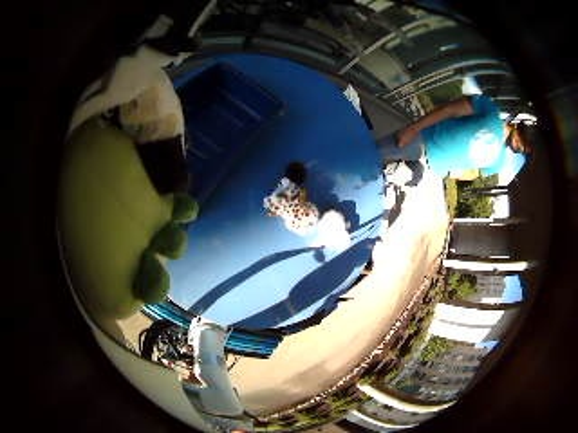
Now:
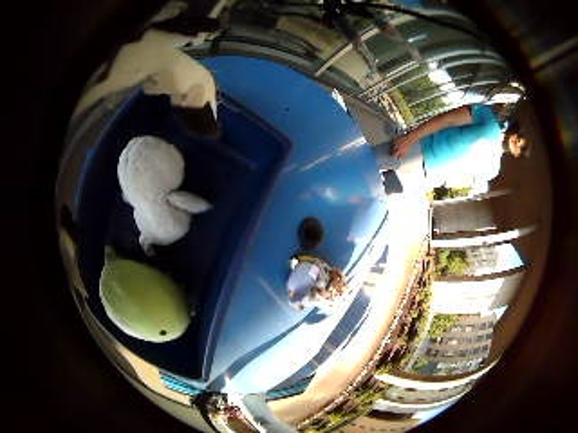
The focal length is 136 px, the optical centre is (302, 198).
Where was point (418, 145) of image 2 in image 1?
[420, 135]
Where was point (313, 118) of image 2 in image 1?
[313, 100]
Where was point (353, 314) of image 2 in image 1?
[331, 274]
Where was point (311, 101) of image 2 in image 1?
[314, 89]
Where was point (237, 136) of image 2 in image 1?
[254, 101]
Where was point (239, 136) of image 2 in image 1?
[255, 101]
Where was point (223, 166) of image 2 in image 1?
[243, 119]
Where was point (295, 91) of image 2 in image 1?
[302, 81]
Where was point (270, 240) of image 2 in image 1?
[264, 167]
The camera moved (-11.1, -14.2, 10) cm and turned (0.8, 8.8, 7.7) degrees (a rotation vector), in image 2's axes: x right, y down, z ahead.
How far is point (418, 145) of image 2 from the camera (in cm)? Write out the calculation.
Same point in image 1: (420, 135)
Lens distortion: too large to triangulate
Depth by eye ~ 55.4 cm
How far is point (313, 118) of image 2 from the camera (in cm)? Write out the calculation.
Same point in image 1: (313, 100)
Lens distortion: too large to triangulate
Depth by eye ~ 36.8 cm
